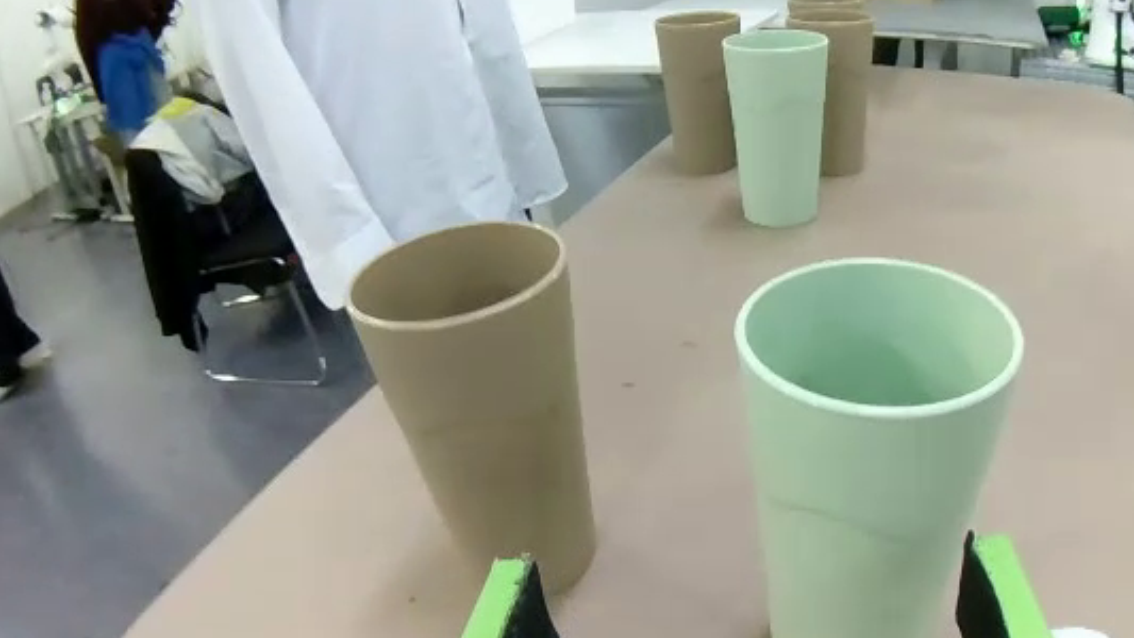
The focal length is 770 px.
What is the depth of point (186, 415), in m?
2.034
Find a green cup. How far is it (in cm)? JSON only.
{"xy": [779, 66], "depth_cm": 57.6}
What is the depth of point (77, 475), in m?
1.793
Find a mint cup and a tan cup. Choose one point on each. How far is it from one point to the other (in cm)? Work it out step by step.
Mint cup: pixel (881, 364), depth ≈ 28.1 cm
Tan cup: pixel (513, 498), depth ≈ 30.8 cm
Offset in the image plane ≈ 15.4 cm
Depth offset = 30.8 - 28.1 = 2.7 cm
Total distance = √(offset in the image plane² + depth offset²) = √(15.4² + 2.7²) = 15.6 cm
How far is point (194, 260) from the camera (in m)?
2.039
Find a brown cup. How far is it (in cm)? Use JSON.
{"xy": [849, 30], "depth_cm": 66.9}
